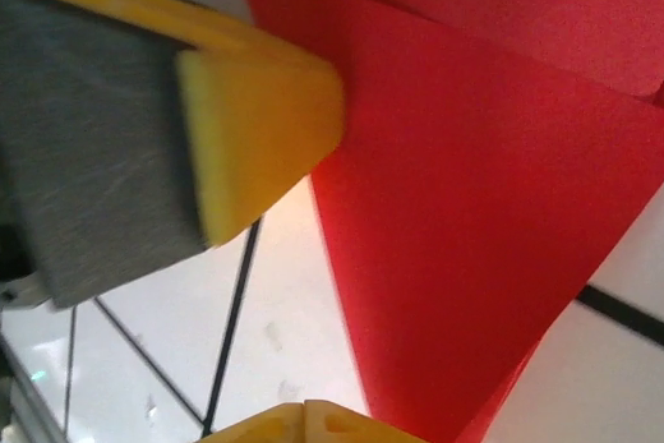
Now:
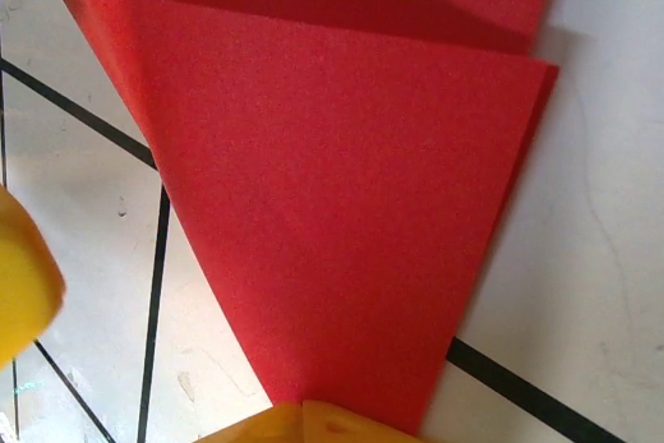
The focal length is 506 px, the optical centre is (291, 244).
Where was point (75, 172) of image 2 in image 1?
hidden
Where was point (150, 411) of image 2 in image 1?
[228, 365]
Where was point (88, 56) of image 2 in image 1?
hidden
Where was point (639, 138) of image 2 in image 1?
out of view
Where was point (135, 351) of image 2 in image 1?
[219, 310]
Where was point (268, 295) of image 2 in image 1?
[376, 248]
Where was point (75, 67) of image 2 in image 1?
hidden
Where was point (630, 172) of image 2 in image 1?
out of view
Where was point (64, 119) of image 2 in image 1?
hidden
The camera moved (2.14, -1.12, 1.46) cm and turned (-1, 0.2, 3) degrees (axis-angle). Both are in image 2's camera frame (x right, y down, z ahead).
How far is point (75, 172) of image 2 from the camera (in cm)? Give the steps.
Match in image 1: hidden, so can't triangulate
Depth: about 14.3 cm
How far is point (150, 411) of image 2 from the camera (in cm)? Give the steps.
Match in image 1: (228, 365)
Lens distortion: small
Corrected for the turn = (228, 365) rotated by (1, -0.2, -3) degrees = (233, 359)
Shift in x = 233 - 150 = 83 px
Pixels from centre = 233 - 291 = -58 px
Depth = (focal length * move right - pixels from centre * move ahead) / shift = (506 * 2.14 - (-58) * 1.46) / 83 = (1082.84 - (-84.68)) / 83 = 1167.52 / 83 = 14.1 cm
